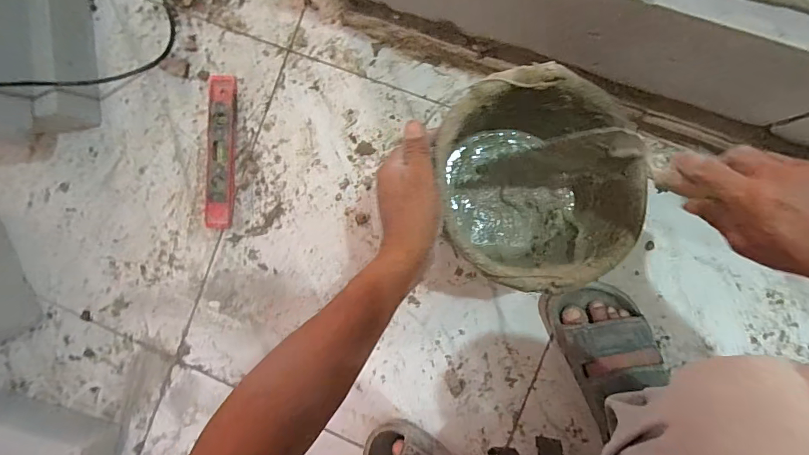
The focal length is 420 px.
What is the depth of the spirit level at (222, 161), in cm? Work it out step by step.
Edges: (223, 75), (218, 229)
Physical span ≈ 23.0 cm
Span in the image = √((223 - 218)² + (229 - 75)²) = 154 px
Distance from the camera = focal length · physical span / span in the image = 420 · 23.0 / 154 = 62.7 cm
